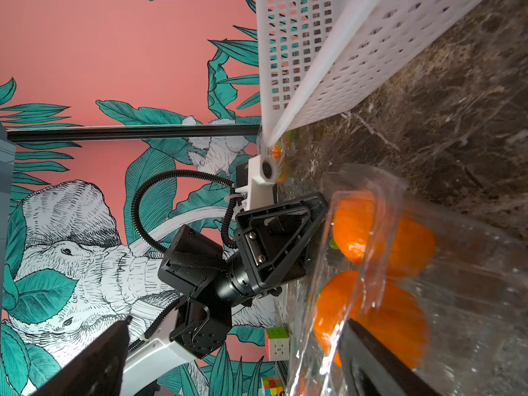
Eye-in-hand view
**Looking from the green leaf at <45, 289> in the image, is the white perforated basket at <333, 47> up or down?**
Up

**Quick check: is the green leaf narrow enough for fingers that open to 0.3m? (yes/no)**
Yes

**The green leaf stays where it is. Does the white perforated basket at <333, 47> need to be moved left or right to reach it?**
Left

**Which way does the green leaf need to move relative to the camera to reach the white perforated basket at <333, 47>, farther or closer?**
Closer

